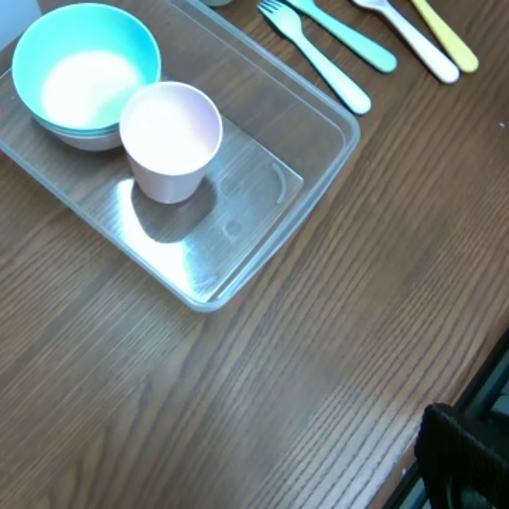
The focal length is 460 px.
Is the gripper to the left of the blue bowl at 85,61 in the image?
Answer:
No.
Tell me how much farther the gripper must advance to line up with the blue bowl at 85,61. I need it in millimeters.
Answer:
Along where the gripper points, the separation between its tips and the blue bowl at 85,61 is 388 mm.
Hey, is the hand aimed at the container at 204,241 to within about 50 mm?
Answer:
No.
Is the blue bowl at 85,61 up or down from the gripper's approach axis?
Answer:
In the gripper's frame, pointing straight at the blue bowl at 85,61 requires the gripper to move up.
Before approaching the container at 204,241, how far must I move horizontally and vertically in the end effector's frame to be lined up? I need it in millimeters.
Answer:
To line the gripper up with the container at 204,241 in its own frame, it should move 8 mm to the right and 96 mm down.
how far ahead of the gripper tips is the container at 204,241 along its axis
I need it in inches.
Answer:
Ignoring sideways offset, the container at 204,241 is ahead of the fingertips along the gripper's pointing direction by 11.9 in.
